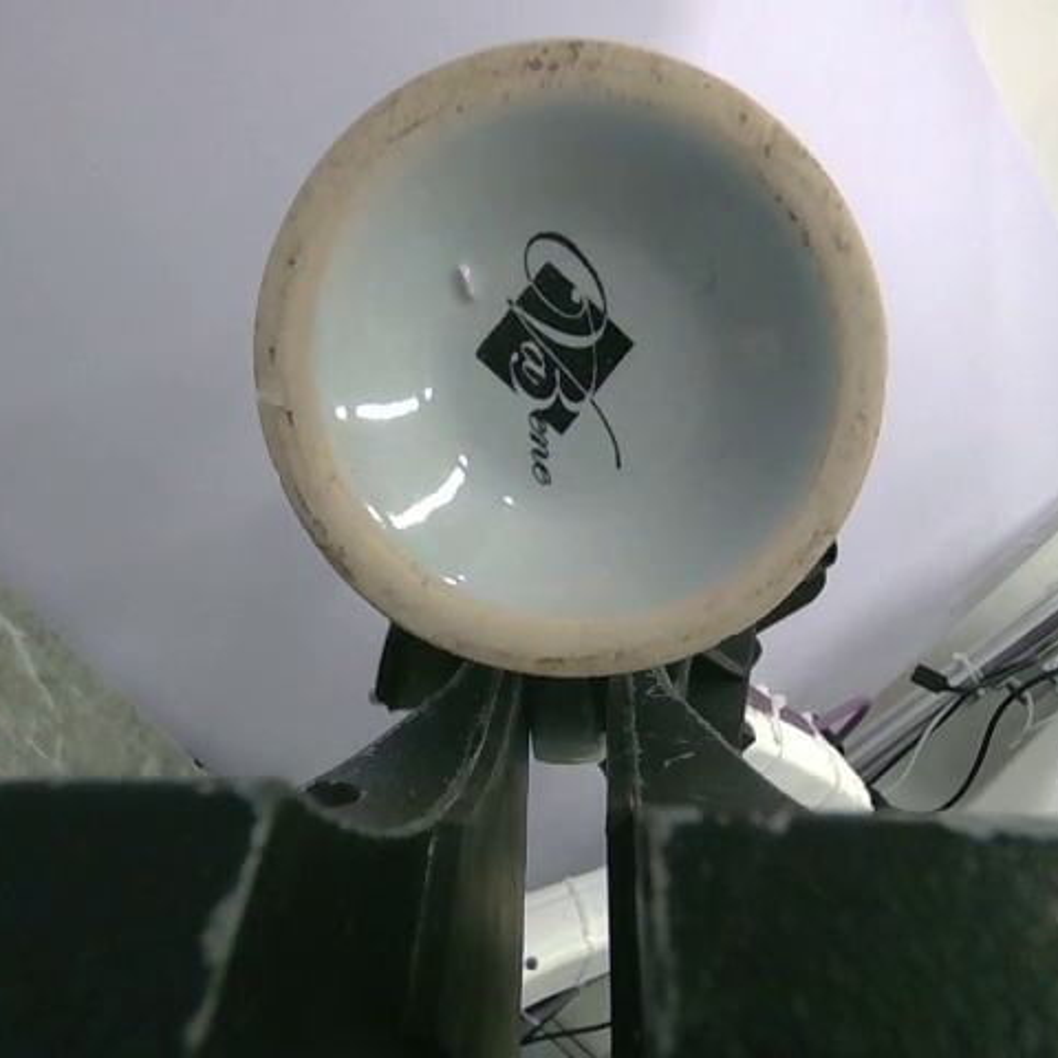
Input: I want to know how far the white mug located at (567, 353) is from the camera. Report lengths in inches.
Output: approx. 4.0 in
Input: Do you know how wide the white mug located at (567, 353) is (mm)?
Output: approx. 68 mm
